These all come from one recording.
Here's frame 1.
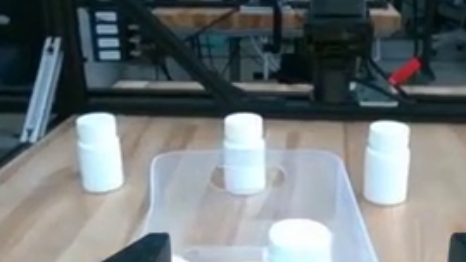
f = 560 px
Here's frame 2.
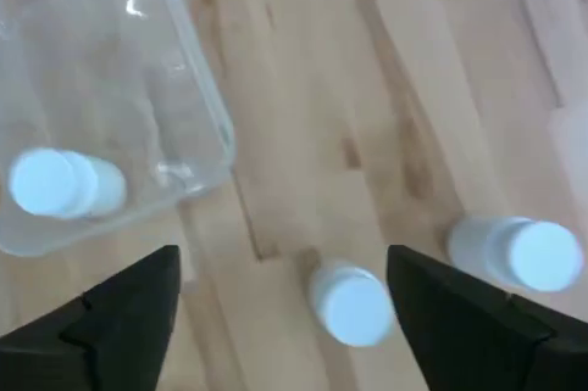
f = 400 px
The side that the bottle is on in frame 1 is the right.
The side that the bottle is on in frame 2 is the right.
